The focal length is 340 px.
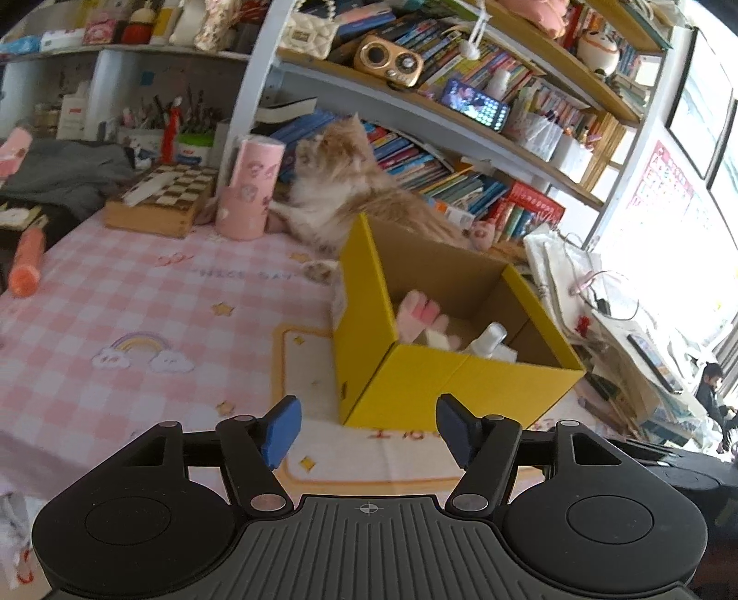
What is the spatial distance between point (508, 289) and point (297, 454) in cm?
35.7

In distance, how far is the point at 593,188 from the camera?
79.3cm

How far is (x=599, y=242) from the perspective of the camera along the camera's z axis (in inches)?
32.22

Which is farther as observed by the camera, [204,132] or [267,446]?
[204,132]

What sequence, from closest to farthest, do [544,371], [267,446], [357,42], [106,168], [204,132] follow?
[267,446] < [544,371] < [106,168] < [357,42] < [204,132]

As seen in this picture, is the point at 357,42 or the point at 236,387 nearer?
the point at 236,387

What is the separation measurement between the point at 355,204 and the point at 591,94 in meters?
0.748

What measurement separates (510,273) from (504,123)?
0.420 metres

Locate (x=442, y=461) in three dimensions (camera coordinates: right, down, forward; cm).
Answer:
(6.9, 13.9, 30.9)

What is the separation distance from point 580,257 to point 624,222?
697 millimetres

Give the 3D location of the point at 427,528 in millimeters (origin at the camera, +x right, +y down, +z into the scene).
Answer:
(10, 37, 53)

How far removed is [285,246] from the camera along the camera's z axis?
1.828 feet

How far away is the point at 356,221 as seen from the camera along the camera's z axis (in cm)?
39.5

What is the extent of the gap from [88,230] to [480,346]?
55.3 centimetres

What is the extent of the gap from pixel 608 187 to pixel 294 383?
1.019 meters

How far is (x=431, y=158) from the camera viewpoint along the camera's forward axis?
734 mm

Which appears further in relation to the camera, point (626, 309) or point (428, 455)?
point (626, 309)

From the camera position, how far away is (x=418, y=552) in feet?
0.153

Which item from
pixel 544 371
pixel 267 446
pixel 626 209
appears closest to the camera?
pixel 267 446

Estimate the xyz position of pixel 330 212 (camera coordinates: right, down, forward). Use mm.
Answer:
(-69, -182, 573)

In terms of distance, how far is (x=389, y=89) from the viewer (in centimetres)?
57.0

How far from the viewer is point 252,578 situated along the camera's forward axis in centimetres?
3.9

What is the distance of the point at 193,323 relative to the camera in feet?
1.095
